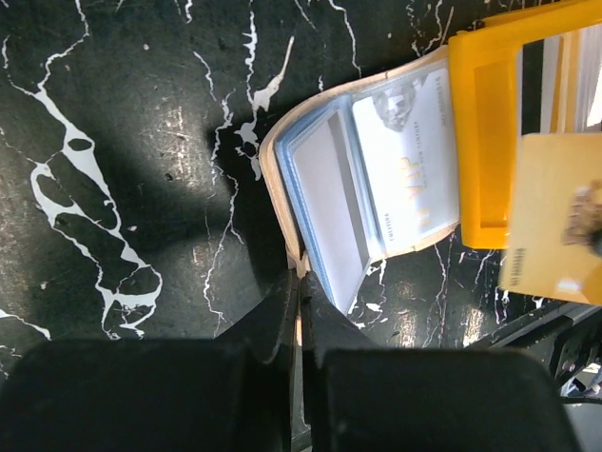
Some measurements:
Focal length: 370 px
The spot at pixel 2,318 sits fourteen centimetres from the camera.
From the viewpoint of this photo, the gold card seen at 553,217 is fifteen centimetres away.
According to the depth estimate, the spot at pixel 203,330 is eighteen centimetres from the camera.
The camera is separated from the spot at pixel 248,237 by eighteen centimetres.
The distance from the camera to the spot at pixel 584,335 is forty-one centimetres.
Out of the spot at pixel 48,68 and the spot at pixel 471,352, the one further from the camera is the spot at pixel 48,68.
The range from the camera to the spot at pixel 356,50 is eighteen centimetres.
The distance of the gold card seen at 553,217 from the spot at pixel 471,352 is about fifteen centimetres.
